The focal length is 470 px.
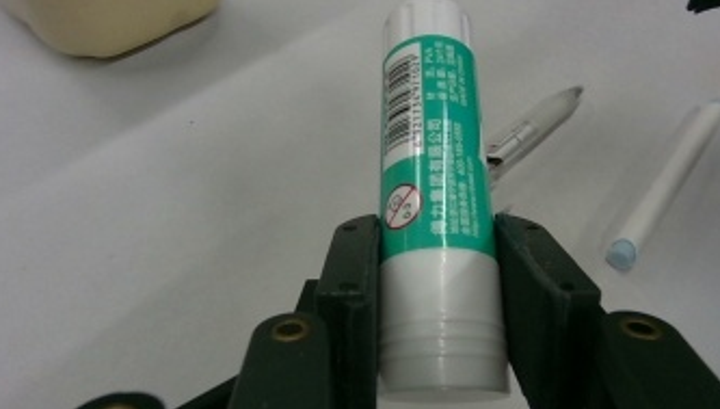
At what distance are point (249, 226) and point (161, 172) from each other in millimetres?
42

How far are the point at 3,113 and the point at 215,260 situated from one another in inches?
4.09

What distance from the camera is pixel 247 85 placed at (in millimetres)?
223

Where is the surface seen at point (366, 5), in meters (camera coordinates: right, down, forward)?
(0.004, -0.111, 0.267)

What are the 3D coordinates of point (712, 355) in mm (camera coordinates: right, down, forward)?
(153, 65, 188)

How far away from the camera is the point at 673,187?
22.7 cm

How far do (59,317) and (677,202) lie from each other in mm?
275

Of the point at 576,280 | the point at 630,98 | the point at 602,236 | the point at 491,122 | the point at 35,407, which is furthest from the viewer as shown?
the point at 630,98

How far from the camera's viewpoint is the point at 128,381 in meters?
0.15

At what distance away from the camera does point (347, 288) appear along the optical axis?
0.07 meters

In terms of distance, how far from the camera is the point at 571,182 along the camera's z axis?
22.5 centimetres

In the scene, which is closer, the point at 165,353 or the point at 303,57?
the point at 165,353

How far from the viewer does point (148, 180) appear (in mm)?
190

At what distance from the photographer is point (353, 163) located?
210 millimetres

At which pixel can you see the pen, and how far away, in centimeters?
[532, 126], 22.8 centimeters

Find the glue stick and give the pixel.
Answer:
[431,124]

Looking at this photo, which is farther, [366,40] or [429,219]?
[366,40]

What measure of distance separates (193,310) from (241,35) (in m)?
0.14

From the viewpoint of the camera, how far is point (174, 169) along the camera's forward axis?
19.4cm
